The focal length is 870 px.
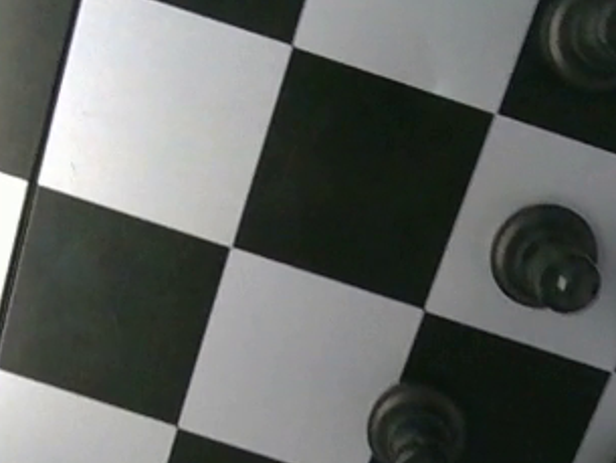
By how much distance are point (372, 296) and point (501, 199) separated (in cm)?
2.5

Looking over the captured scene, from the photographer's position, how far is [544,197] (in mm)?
131

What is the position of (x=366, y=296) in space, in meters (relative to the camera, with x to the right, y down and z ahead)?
(0.009, 0.010, 0.135)

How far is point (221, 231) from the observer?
135 millimetres

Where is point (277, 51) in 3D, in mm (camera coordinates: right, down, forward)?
(-4, -26, 130)

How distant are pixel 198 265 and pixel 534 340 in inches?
2.12

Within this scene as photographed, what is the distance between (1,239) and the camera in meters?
0.137

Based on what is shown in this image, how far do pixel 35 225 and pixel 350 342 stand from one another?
0.053m

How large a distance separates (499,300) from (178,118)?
5.6 cm

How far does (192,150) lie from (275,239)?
1.8 cm

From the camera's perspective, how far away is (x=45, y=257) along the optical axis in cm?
13.8

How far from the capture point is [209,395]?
0.140 metres

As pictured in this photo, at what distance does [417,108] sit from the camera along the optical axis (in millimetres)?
130

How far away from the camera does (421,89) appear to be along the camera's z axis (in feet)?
0.426

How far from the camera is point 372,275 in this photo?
0.442ft

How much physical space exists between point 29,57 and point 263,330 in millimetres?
54

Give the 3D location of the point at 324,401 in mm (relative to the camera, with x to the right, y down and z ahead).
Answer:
(3, 27, 138)

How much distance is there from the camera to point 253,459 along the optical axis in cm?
14.1
